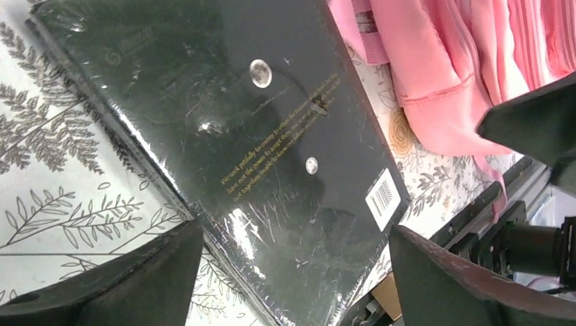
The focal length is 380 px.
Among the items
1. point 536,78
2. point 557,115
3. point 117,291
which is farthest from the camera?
point 536,78

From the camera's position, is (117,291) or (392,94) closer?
(117,291)

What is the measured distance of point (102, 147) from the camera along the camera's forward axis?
15.8 centimetres

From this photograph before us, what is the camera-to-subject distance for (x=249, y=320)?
204 mm

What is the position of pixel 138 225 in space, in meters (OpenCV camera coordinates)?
(-0.066, 0.028, 0.165)

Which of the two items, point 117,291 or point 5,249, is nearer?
point 117,291

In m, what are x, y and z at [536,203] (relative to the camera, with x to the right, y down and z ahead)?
(0.407, 0.066, 0.595)

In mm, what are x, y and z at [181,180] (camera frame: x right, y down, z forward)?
(-45, 8, 162)

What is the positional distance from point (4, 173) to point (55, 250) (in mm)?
33

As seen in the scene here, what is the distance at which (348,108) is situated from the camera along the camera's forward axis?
24.3 cm

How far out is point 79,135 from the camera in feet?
0.50

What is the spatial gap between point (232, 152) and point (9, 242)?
0.305 feet

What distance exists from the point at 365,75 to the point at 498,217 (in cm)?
32.6

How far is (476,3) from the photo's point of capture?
24.4 cm

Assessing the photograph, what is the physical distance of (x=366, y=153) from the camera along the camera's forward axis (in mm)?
254

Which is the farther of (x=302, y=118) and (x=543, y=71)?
(x=543, y=71)

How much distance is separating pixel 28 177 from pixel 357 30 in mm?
215

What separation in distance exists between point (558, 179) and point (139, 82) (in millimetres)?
160

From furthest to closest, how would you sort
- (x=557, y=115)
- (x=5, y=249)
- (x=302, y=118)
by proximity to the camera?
(x=302, y=118) → (x=557, y=115) → (x=5, y=249)

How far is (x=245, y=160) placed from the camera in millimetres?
185

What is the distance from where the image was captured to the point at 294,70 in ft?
0.69

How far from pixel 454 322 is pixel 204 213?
115mm

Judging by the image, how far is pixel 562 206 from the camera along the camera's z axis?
674mm
